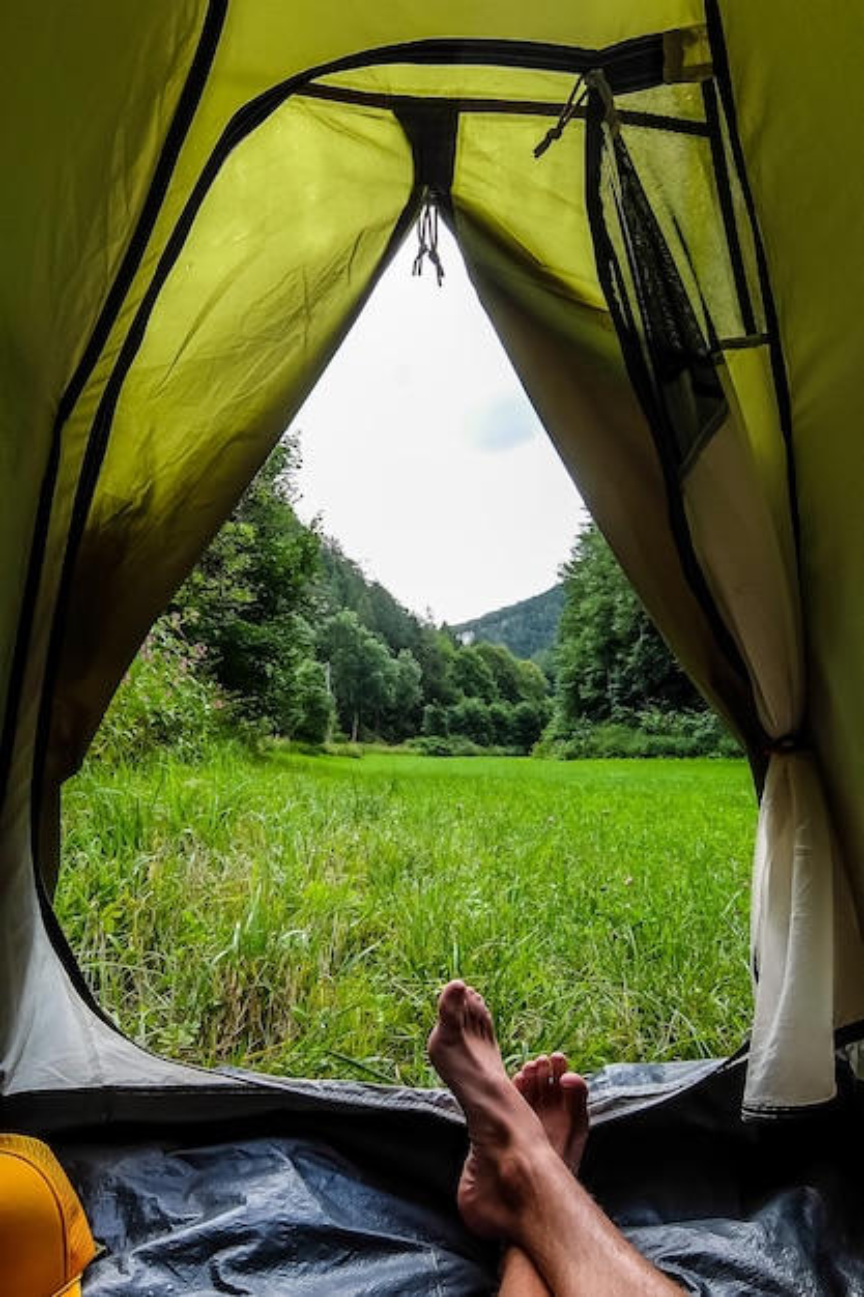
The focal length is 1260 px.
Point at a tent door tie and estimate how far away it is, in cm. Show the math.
Pixel: (427, 237)
Opposite edges: (427, 189), (440, 286)
Span in pixels = sqrt((440 - 427)^2 + (286 - 189)^2) = 98 px
Actual span: about 14.0 cm
Distance = focal length * actual span / span in pixels = 1260 * 14.0 / 98 = 180.0 cm
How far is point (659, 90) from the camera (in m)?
1.623
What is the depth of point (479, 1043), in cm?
166.9
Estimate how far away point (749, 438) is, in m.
1.625
